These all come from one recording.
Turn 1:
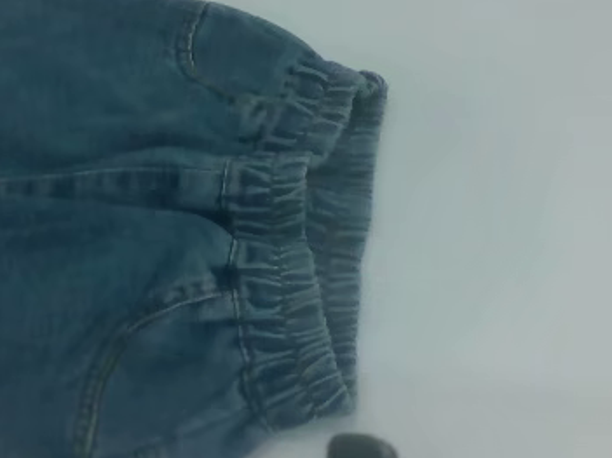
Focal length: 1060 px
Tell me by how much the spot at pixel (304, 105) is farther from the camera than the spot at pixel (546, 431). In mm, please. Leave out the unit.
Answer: 112
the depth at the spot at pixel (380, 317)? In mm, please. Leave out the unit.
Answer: 510
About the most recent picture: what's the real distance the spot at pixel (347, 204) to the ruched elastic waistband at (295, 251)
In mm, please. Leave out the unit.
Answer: 48
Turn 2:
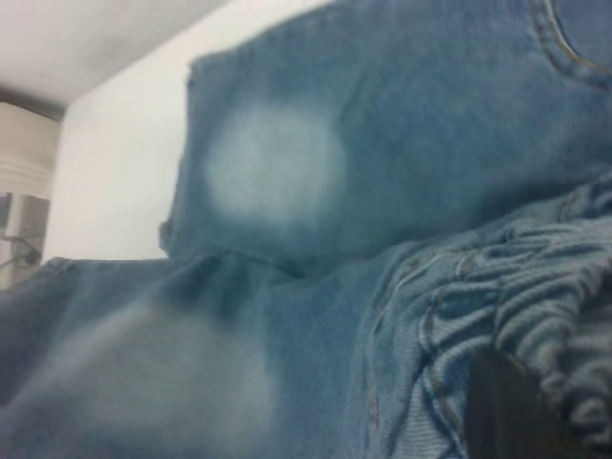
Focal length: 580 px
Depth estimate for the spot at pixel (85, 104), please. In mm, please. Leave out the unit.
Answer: 868
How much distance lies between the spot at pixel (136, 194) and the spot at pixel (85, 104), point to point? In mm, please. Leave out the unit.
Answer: 266
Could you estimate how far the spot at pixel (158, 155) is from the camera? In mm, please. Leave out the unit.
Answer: 652
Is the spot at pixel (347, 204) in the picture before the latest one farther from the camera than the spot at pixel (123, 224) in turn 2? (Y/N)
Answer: N
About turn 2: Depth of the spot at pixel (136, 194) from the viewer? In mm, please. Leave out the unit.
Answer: 684
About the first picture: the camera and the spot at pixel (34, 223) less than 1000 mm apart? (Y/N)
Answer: Y
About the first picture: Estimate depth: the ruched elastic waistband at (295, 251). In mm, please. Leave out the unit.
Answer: 520
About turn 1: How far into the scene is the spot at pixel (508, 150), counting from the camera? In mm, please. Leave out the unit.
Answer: 593
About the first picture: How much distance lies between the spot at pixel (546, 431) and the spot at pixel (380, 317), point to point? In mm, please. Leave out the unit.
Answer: 89
